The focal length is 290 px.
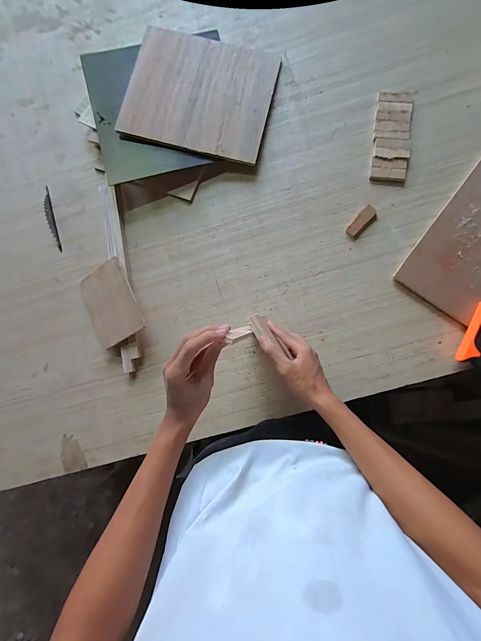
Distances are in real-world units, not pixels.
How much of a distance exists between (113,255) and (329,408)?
503mm

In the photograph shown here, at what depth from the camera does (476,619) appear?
203mm

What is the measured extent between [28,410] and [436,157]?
3.205 feet

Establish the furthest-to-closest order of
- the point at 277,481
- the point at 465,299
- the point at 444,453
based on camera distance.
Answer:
1. the point at 444,453
2. the point at 465,299
3. the point at 277,481

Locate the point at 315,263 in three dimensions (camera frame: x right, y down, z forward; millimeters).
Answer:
(150, -113, 572)

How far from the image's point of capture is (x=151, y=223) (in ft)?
1.994

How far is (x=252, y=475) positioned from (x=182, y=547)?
11.4cm

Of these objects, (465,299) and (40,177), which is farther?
(40,177)

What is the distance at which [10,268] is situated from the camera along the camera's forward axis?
2.043 ft

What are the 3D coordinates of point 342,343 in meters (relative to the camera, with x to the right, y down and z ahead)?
(0.199, 0.044, 0.556)

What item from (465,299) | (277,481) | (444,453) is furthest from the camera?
(444,453)

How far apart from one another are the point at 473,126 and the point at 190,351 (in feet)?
2.311

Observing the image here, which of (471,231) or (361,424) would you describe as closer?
(361,424)

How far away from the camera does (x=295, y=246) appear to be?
58.0 cm

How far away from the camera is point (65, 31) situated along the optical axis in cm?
65.7

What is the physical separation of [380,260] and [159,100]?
552mm

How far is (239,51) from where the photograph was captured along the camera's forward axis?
0.601 m

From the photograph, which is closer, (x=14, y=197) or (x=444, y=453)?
(x=14, y=197)

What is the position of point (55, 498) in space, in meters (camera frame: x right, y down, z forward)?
(-0.898, 0.863, 1.399)

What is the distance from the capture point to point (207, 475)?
398mm

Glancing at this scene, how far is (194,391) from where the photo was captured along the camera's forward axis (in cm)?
38.5

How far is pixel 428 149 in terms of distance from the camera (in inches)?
22.27

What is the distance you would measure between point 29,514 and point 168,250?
1.673 meters
